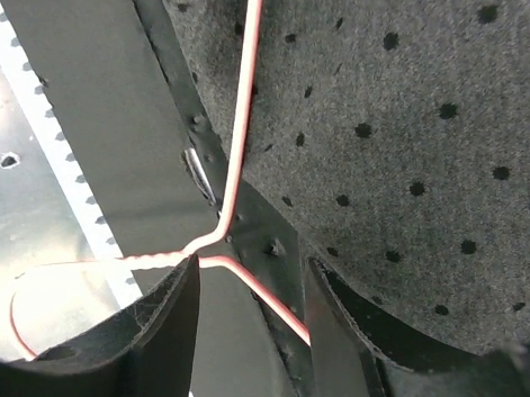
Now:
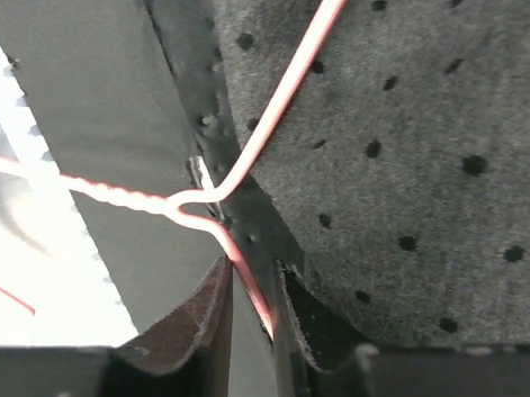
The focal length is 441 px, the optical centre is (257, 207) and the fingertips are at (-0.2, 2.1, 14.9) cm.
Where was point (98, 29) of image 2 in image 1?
[109, 52]
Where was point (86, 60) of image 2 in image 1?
[100, 76]
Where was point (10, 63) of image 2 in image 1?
[41, 83]
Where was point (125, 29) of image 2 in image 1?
[129, 50]
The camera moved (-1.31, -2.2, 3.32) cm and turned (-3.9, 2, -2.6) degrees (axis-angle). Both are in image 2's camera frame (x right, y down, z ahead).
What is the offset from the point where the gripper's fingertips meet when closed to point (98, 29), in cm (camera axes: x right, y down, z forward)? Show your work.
Match in image 1: (109, 52)
Lens distortion: small
Without the rotation = (109, 52) rotated by (3.9, -2, 2.6) degrees = (95, 8)
Parallax in y = 8 - 29 = -21 px
Pixels from centre = 8 - 207 = -199 px
Depth = (focal length * move down - pixels from centre * move ahead) / parallax = (441 * (-2.2) - (-199) * 3.32) / (-21) = (-970.2 - (-660.68)) / (-21) = -309.52 / (-21) = 14.7 cm
Right of the camera = (x - centre x) * depth / focal length = (98 - 257) * 14.7 / 441 = -5.3 cm
Down from the camera = (y - centre y) * depth / focal length = (29 - 207) * 14.7 / 441 = -5.9 cm
Offset = (right, down, depth) - fingertips = (-5.3, -5.9, 14.7) - (-0.2, 2.1, 14.9) = (-5.1, -8.0, -0.2) cm
Is that point where the fingertips would close? no
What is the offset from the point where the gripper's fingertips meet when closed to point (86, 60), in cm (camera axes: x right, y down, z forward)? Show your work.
Match in image 1: (100, 76)
Lens distortion: small
Without the rotation = (100, 76) rotated by (3.9, -2, 2.6) degrees = (86, 33)
Parallax in y = 33 - 60 = -27 px
Pixels from centre = 33 - 207 = -174 px
Depth = (focal length * move down - pixels from centre * move ahead) / parallax = (441 * (-2.2) - (-174) * 3.32) / (-27) = (-970.2 - (-577.68)) / (-27) = -392.52 / (-27) = 14.5 cm
Right of the camera = (x - centre x) * depth / focal length = (86 - 257) * 14.5 / 441 = -5.6 cm
Down from the camera = (y - centre y) * depth / focal length = (60 - 207) * 14.5 / 441 = -4.8 cm
Offset = (right, down, depth) - fingertips = (-5.6, -4.8, 14.5) - (-0.2, 2.1, 14.9) = (-5.4, -6.9, -0.4) cm
Is that point where the fingertips would close? no
